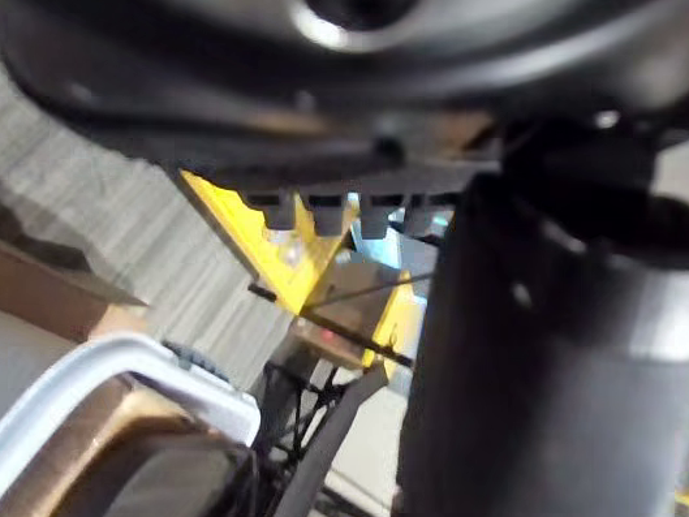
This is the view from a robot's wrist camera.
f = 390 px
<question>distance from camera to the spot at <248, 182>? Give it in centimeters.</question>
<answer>Roughly 7.7 centimeters</answer>
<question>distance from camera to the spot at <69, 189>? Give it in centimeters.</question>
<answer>Roughly 82.1 centimeters</answer>
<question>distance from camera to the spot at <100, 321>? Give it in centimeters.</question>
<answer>Roughly 67.3 centimeters</answer>
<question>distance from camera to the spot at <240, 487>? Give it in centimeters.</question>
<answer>Roughly 56.0 centimeters</answer>
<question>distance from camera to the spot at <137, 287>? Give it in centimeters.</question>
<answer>Roughly 107.2 centimeters</answer>
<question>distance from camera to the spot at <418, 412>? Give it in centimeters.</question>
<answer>Roughly 6.3 centimeters</answer>
